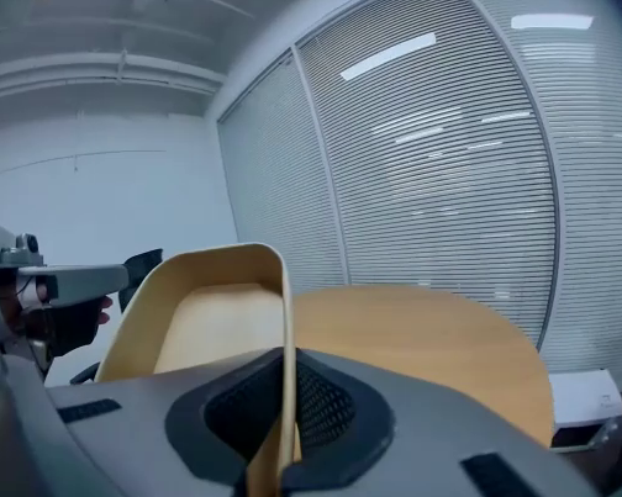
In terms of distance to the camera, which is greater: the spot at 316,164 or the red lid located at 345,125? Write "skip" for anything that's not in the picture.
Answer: skip
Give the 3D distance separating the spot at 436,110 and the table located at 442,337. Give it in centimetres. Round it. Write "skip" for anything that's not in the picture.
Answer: About 92 cm
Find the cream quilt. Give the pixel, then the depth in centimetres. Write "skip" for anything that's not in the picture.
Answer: skip
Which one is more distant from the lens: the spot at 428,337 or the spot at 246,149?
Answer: The spot at 246,149
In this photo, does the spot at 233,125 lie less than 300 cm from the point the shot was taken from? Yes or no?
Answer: Yes
